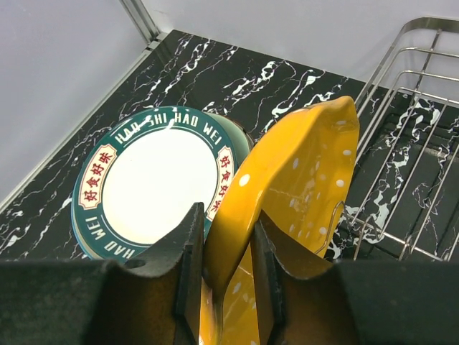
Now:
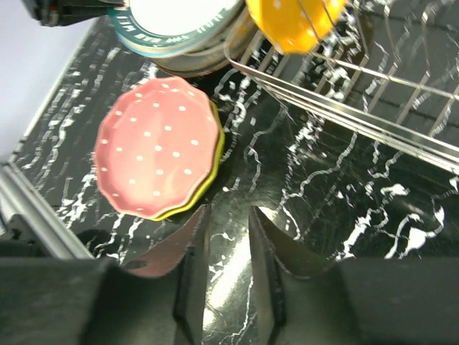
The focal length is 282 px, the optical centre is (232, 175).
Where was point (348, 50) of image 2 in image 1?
hidden
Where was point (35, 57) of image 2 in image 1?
out of view
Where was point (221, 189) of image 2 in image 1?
out of view
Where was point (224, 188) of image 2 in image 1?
out of view
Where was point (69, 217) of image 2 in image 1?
out of view
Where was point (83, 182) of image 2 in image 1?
out of view
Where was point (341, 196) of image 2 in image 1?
out of view
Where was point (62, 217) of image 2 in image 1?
out of view
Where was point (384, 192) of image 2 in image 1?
out of view
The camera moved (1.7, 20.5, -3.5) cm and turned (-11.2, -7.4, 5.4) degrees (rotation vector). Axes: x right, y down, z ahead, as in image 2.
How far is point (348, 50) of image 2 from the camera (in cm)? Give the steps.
Match in image 1: hidden, so can't triangulate
Depth ~ 33.7 cm
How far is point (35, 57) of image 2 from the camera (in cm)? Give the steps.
Match in image 1: out of view, so can't triangulate
Depth ~ 60.9 cm
